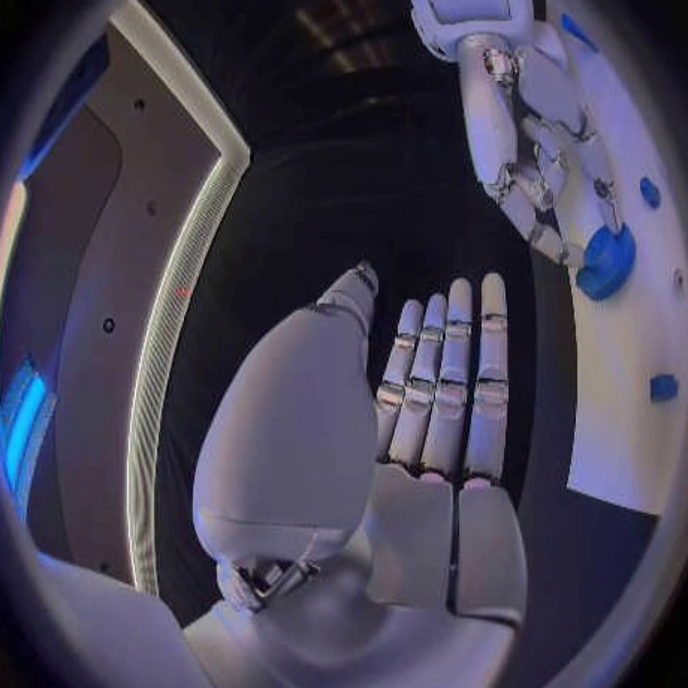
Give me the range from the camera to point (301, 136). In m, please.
1.027 m
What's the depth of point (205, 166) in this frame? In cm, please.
103.4 cm
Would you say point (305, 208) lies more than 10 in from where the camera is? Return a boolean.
True
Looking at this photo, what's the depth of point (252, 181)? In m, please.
1.122 m
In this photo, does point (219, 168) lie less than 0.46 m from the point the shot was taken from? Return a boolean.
False
